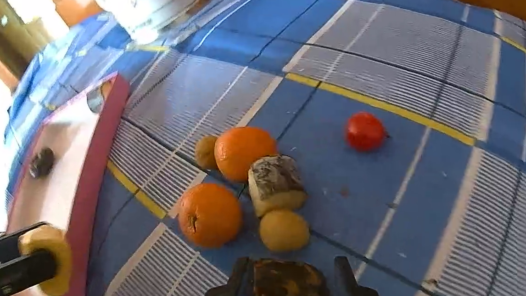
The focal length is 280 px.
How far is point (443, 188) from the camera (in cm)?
16.2
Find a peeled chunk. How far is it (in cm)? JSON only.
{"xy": [276, 184], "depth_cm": 15.7}
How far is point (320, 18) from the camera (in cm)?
27.1
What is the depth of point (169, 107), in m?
0.254
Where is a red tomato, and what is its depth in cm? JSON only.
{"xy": [365, 130], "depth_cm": 17.4}
